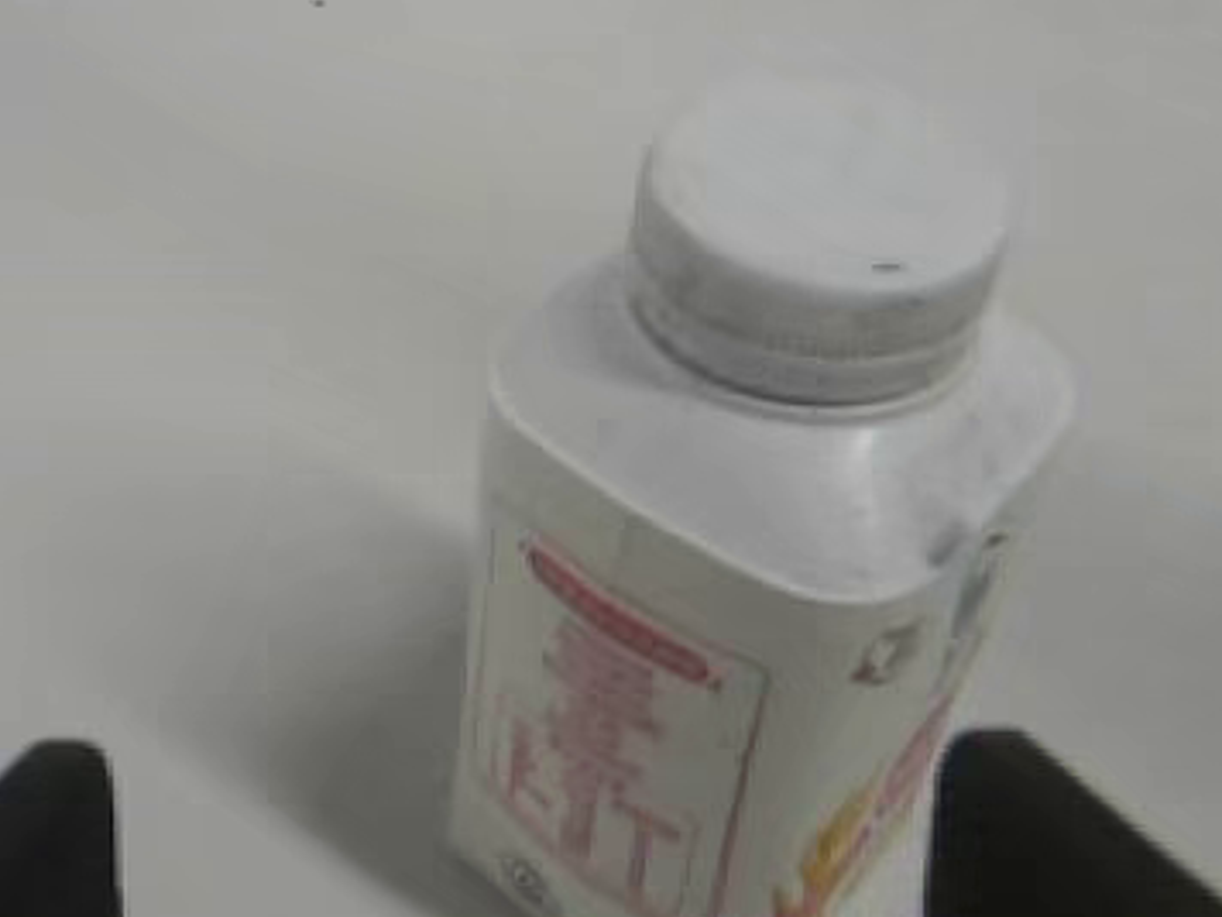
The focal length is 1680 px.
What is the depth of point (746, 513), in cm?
16.1
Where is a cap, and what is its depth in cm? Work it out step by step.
Pixel: (818, 238)
Opposite edges: (635, 217), (995, 269)
Size in the image = √((995 − 635)² + (269 − 217)²) = 364 px
Physical size ≈ 3.4 cm
Depth = focal length × physical size ÷ size in the image = 1680 × 3.4 ÷ 364 = 15.7 cm
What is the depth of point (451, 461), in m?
0.298
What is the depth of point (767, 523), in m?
0.160
